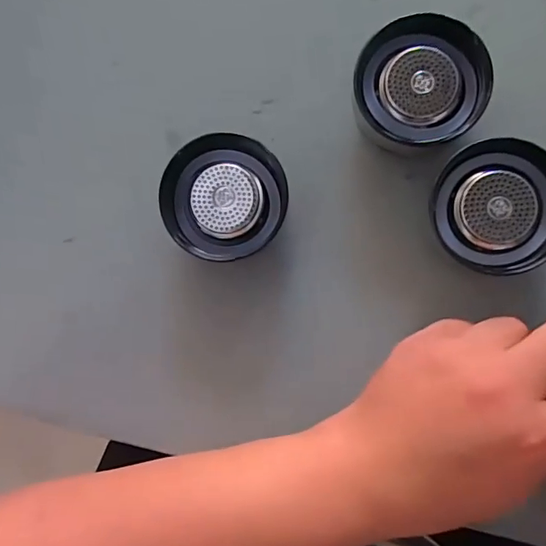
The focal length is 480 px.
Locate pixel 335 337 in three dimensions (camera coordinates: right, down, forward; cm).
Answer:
(3.6, 3.7, 27.6)

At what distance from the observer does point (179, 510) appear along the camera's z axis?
0.776 feet

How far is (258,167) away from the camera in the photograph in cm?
26.0

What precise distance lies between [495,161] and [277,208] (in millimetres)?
114

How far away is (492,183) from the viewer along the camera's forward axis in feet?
0.797

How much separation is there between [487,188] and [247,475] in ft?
0.620

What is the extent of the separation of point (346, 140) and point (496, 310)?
12.5cm

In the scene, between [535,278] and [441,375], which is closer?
[441,375]

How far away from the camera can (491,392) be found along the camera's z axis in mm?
201

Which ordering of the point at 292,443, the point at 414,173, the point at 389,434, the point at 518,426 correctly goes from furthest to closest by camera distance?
1. the point at 414,173
2. the point at 292,443
3. the point at 389,434
4. the point at 518,426

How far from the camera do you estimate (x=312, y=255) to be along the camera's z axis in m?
0.279

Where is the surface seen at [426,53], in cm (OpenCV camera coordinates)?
(7.9, -11.3, 24.7)

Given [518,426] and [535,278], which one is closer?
[518,426]

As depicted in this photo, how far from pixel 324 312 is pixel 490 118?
5.78 inches

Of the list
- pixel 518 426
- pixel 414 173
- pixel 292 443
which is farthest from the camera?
pixel 414 173

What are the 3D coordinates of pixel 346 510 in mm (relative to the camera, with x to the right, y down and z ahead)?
(34, 109, 220)

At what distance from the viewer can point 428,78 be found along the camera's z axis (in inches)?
9.71

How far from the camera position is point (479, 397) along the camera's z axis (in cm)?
20.1

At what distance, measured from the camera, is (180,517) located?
0.235 meters

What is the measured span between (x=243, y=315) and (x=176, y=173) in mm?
92

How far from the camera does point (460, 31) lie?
0.242 meters

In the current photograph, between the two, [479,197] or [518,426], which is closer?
[518,426]

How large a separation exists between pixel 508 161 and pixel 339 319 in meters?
0.121
